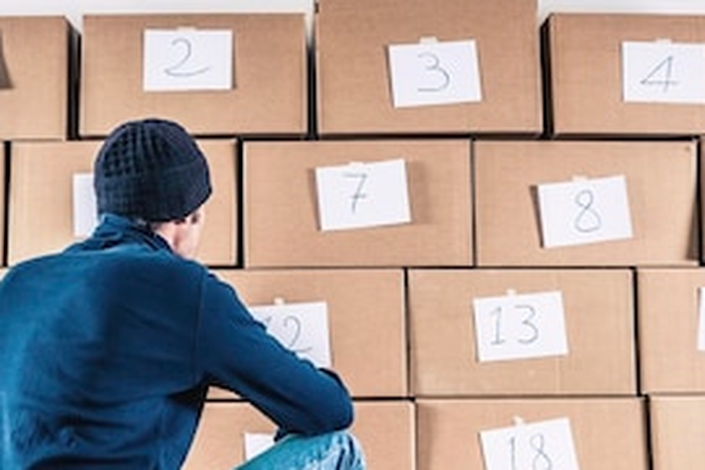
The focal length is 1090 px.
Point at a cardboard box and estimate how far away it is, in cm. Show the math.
Location: (533, 463)
Endpoints: (419, 463), (648, 463)
Size in pixels = 648 - 419 = 229 px
Physical size ≈ 55.1 cm
Depth = focal length · physical size / size in pixels = 1090 · 55.1 / 229 = 262.3 cm
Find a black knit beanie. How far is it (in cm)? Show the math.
Location: (150, 173)
Endpoints: (95, 168), (212, 184)
Size in pixels = √((212 - 95)² + (184 - 168)²) = 118 px
Physical size ≈ 19.8 cm
Depth = focal length · physical size / size in pixels = 1090 · 19.8 / 118 = 182.9 cm
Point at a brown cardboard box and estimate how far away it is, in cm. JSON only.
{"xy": [372, 437], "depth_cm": 258.9}
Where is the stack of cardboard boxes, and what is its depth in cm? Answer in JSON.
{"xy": [398, 262], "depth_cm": 267.0}
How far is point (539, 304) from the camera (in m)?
2.653
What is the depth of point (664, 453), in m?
2.631
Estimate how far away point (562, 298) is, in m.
2.658
